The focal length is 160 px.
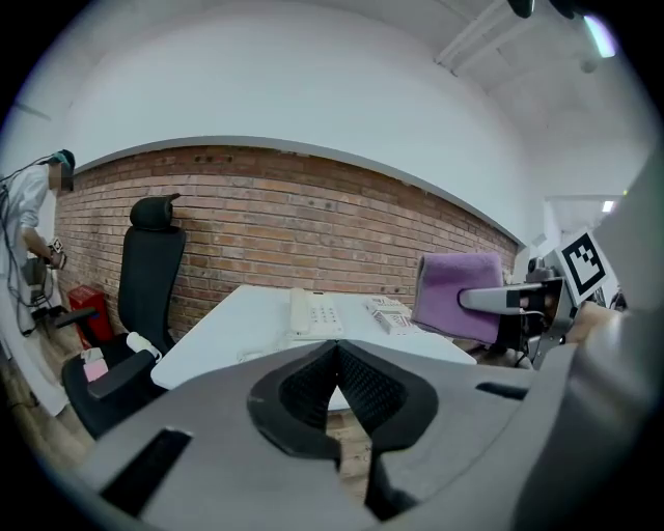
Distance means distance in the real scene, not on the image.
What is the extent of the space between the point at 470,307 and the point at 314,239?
2.294 feet

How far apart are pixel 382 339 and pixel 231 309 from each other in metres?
0.51

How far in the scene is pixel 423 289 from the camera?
0.20 meters

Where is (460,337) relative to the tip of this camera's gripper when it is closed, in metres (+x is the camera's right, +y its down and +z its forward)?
(0.170, 0.050, 0.064)

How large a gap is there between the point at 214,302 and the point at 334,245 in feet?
2.34

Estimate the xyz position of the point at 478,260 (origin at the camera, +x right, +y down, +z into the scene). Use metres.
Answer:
(0.186, -0.005, 0.158)

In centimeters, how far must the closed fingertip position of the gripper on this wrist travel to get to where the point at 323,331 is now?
33.2

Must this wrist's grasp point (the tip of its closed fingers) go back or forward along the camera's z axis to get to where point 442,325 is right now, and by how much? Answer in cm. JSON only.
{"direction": "forward", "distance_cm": 7.8}

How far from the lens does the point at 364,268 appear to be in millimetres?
862

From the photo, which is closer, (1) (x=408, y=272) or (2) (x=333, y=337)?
(2) (x=333, y=337)

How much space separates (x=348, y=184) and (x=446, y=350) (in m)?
0.84

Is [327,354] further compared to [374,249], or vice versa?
[374,249]

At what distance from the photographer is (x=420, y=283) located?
0.20m

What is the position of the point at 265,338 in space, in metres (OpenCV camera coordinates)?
(-0.179, 0.195, 0.370)

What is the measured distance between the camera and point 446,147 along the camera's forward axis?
714 mm

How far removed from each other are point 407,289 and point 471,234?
31.15 inches

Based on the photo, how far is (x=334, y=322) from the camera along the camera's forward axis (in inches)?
17.94

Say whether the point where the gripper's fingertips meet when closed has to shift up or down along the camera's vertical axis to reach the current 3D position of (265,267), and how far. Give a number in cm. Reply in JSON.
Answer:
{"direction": "up", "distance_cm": 4.0}

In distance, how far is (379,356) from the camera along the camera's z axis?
0.08 metres

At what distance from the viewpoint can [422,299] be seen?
8.05 inches

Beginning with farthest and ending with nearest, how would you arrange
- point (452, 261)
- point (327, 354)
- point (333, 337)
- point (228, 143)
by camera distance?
point (228, 143) → point (333, 337) → point (452, 261) → point (327, 354)

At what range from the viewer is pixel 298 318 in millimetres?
407

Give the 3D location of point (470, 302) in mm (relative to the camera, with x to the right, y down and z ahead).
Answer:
(171, 48, 157)

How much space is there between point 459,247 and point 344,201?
3.166ft

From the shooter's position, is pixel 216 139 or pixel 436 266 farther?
pixel 216 139

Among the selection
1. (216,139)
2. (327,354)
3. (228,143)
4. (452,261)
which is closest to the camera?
(327,354)

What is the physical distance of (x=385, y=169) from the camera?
70.0 cm
